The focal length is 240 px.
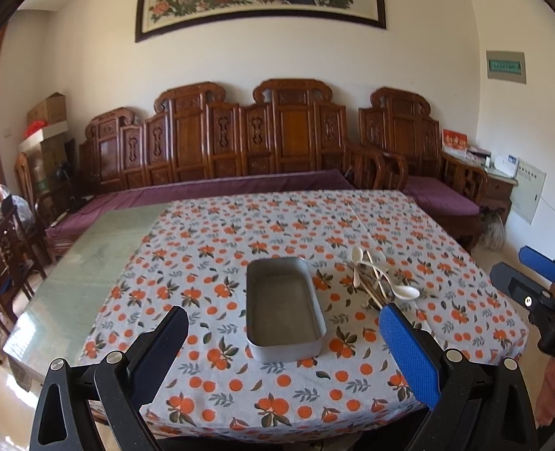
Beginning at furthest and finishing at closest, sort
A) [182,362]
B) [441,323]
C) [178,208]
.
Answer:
[178,208] → [441,323] → [182,362]

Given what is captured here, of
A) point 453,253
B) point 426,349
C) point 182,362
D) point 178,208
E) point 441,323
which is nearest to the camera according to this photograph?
point 426,349

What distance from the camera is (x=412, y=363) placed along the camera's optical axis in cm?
7.1

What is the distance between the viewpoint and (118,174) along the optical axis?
148.4 centimetres

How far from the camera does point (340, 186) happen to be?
1.278m

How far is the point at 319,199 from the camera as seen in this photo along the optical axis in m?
0.871

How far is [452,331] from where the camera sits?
0.333 m

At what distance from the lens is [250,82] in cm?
137.0

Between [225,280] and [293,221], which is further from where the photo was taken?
[293,221]

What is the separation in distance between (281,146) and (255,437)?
4.892ft

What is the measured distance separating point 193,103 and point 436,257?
1593 millimetres

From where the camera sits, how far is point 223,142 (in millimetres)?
1466

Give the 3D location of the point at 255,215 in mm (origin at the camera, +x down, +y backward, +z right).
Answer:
(-31, -769, -71)

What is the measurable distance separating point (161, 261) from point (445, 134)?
2038 mm

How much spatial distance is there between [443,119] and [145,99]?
7.531 ft

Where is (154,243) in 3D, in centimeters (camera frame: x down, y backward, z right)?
(4.9, -65.1, -37.6)

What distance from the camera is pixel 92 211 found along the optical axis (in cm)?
119.8

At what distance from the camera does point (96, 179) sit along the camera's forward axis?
148.3cm

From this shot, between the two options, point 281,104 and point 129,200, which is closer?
point 129,200

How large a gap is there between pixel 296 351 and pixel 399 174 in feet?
3.629

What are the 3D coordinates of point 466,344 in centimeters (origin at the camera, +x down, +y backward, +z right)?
(22.2, -29.8, 36.3)

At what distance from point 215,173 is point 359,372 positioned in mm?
1452

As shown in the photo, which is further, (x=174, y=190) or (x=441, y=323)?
(x=174, y=190)
